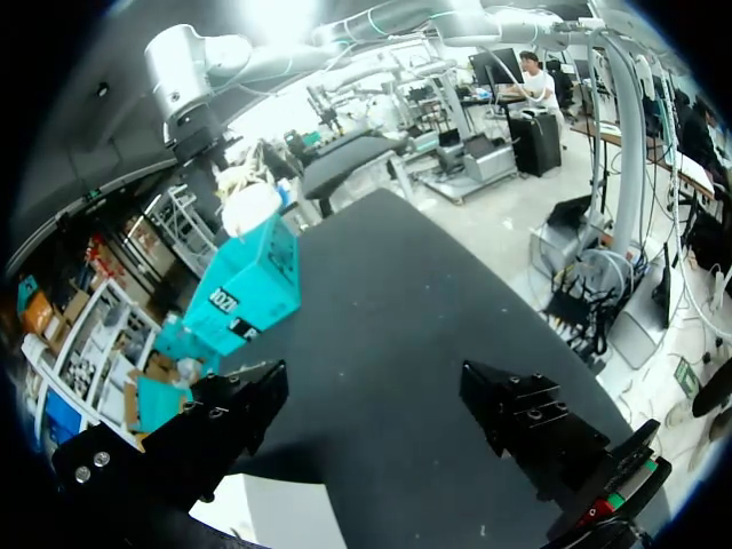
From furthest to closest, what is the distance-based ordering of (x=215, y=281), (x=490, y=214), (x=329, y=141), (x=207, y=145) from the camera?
1. (x=329, y=141)
2. (x=490, y=214)
3. (x=215, y=281)
4. (x=207, y=145)

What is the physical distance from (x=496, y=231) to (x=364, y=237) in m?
1.190

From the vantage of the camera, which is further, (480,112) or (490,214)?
(480,112)

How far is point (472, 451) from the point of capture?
0.211 m

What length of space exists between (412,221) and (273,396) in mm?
561

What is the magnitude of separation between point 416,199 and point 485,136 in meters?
0.900

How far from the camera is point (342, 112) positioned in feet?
13.703

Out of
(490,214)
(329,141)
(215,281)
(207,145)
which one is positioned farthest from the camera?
(329,141)

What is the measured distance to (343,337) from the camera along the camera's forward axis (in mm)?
428

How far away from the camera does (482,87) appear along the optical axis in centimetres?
158.4

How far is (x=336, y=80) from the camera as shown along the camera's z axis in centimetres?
105.3

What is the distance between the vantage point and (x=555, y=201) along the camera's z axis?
4.473ft

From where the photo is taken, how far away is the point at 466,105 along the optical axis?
69.40 inches

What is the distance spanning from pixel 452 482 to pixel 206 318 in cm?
58.4

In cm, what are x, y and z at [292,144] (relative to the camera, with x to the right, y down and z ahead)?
(-169.2, -285.0, 425.6)

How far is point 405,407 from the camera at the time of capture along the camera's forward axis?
290mm

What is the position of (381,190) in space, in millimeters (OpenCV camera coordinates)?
(28, -327, 827)

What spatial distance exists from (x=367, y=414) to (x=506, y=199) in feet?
6.184

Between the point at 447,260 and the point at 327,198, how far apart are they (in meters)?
1.129

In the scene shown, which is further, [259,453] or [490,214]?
[490,214]

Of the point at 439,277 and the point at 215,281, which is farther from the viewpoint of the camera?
the point at 215,281

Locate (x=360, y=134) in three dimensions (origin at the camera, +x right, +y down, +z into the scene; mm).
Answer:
(-150, -1738, 2479)

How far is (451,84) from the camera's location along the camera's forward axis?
144.6 centimetres
